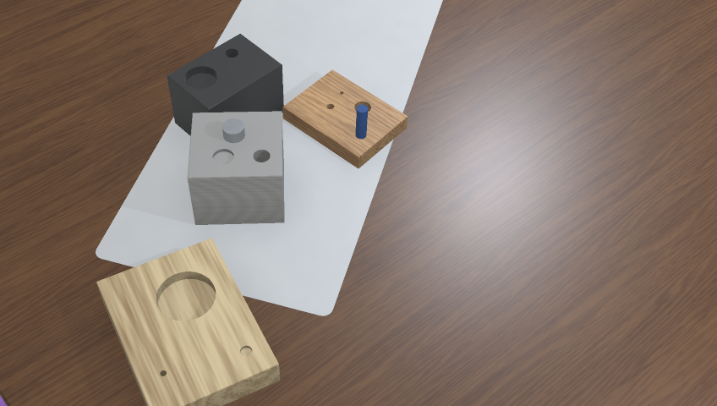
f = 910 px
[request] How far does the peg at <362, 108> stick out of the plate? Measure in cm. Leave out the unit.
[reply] 3.7
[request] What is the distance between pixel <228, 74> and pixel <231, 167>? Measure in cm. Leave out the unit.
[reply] 12.2
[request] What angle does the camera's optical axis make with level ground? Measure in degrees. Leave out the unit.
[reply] 51
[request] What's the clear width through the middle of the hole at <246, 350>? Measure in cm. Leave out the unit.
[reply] 1.0
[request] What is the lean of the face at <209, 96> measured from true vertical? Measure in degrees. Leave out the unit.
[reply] 90
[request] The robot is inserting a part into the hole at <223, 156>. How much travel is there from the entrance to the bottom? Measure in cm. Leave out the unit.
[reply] 0.4
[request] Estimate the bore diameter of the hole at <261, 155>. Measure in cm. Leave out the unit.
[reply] 1.5
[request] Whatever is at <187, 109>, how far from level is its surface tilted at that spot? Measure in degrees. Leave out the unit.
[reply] 90
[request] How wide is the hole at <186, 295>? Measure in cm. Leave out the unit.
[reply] 5.0
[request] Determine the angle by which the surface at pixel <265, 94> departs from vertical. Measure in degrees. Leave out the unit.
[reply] 0
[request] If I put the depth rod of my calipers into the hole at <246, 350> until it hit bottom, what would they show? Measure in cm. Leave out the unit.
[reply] 0.4
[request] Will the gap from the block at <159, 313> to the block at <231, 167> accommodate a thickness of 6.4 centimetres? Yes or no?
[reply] No
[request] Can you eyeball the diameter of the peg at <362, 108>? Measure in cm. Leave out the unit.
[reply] 1.1
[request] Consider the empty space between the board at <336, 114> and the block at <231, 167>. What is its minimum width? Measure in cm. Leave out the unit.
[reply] 4.0
